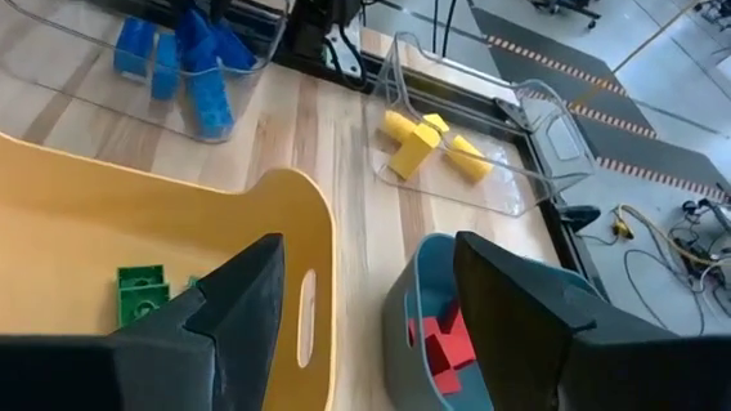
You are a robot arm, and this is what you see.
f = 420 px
Query: In normalised coordinates running from -1 at the left edge to +1 at the right edge, is the blue block @ x=134, y=43's horizontal coordinate positive or negative?
Result: Negative
Query: A stop to keep the green block @ x=137, y=276 from being shoved away by the gripper should go on which side of the green block @ x=137, y=276, right or left, in the camera's view?
Result: Left
Query: If the picture were mirrored top-to-bottom, would the blue block @ x=134, y=43 then sit nearer the top edge than the green block @ x=137, y=276?
Result: No
Query: Viewed upside down, would the green block @ x=137, y=276 look higher in the photo than the blue block @ x=134, y=43?
Result: Yes
